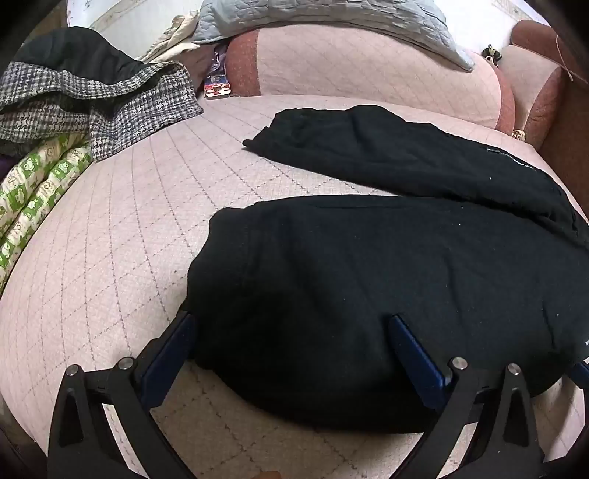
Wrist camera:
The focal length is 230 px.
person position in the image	Person not visible.
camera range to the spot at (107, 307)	132 mm.
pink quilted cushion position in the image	(110, 240)
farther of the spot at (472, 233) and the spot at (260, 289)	The spot at (472, 233).
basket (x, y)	Can't see any basket.
